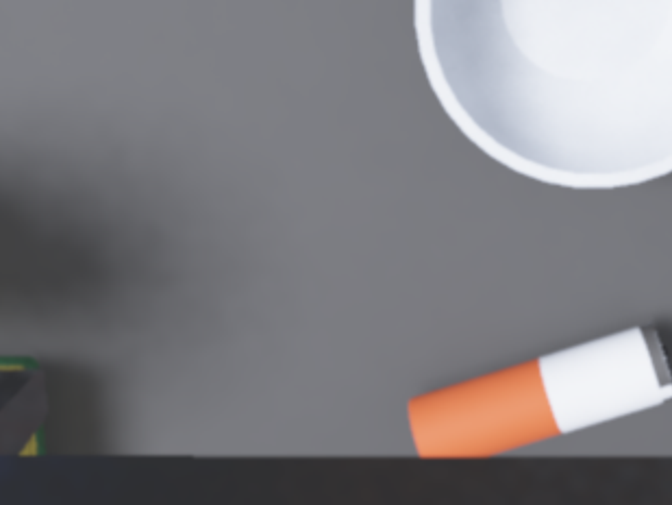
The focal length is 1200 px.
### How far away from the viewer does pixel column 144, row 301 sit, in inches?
Roughly 13.4in.

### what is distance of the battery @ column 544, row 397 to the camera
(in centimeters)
Roughly 31.6cm from the viewpoint.

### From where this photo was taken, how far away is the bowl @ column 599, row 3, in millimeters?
Close to 296mm.

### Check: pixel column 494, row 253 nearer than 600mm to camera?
yep

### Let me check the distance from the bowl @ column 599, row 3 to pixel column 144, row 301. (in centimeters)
Estimated: 14.8cm.

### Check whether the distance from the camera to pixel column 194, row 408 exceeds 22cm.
yep

